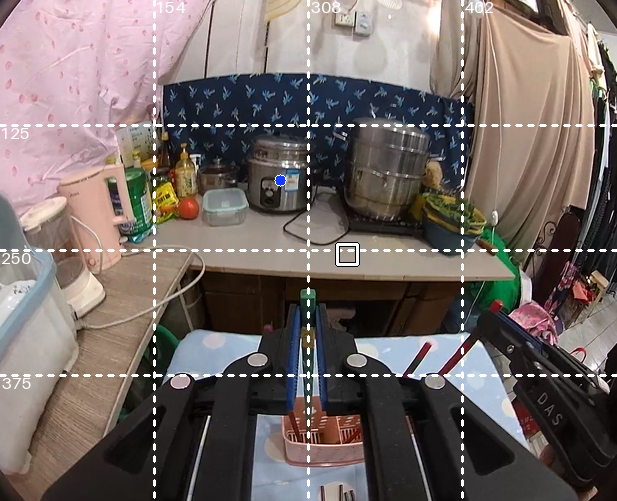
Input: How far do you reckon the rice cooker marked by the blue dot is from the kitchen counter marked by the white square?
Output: I'd say 32.5 centimeters.
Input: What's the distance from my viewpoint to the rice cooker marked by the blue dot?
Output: It's roughly 79.8 centimeters from the lens.
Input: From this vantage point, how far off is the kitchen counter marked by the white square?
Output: It's about 70.9 centimeters away.
